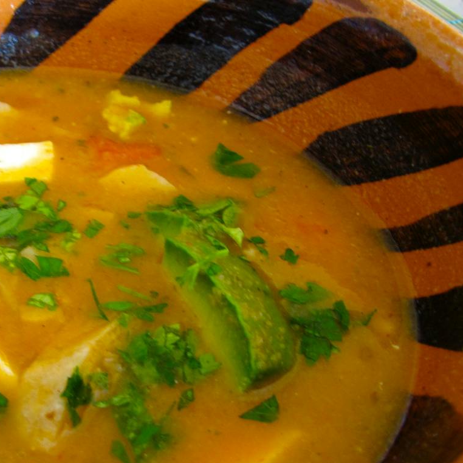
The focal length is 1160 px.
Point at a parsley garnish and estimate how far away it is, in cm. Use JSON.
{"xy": [168, 356], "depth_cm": 25.1}
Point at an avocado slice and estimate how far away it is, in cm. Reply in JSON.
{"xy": [235, 315], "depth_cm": 25.1}
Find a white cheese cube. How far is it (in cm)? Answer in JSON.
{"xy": [14, 163], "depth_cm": 29.0}
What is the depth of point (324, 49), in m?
0.29
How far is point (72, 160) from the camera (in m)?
0.30
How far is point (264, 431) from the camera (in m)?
0.24
